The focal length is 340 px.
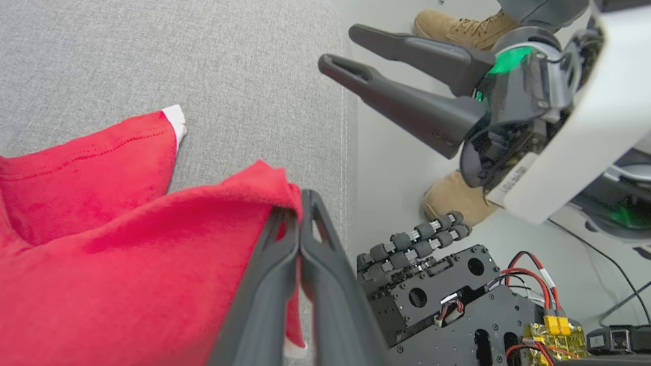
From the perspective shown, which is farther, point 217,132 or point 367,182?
point 367,182

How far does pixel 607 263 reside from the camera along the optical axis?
715mm

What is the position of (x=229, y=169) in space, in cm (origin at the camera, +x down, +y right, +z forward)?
(-1.0, -7.0, 23.6)

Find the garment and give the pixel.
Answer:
[77, 285]

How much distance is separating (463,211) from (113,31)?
1.995 feet

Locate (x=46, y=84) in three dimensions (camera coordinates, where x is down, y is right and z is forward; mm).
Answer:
(-73, -205, 218)

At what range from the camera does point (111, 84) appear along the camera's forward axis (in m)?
0.234

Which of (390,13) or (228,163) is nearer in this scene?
(228,163)

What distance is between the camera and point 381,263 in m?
0.444

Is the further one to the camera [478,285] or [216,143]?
[478,285]

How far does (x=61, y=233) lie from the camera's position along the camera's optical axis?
17.5cm

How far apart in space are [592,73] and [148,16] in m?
0.316

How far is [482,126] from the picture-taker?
0.155 metres

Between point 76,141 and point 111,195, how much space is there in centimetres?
4.9

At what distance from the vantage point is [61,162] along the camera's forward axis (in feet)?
0.619

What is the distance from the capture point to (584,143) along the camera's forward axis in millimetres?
123

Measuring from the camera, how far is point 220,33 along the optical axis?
0.293 meters

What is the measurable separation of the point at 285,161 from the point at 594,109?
0.186 meters
